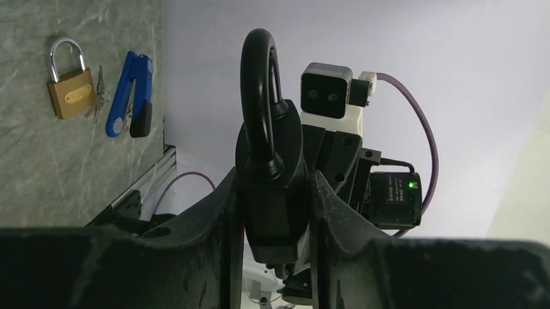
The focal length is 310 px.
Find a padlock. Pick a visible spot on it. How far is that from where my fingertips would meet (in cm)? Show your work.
Where the fingertips would meet: pixel (281, 174), depth ≈ 14.9 cm
Padlock: pixel (71, 86), depth ≈ 40.4 cm
Ahead = object depth − fingertip depth = 40.4 − 14.9 = 25.5 cm
Right of the fingertips ≈ -28.7 cm
Down from the fingertips ≈ -8.4 cm
Distance = √(ahead² + right² + down²) = √(25.5² + (-28.7)² + (-8.4)²) = 39.3 cm
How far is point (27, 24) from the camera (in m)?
0.346
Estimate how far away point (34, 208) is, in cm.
39.5
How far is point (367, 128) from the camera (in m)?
0.757
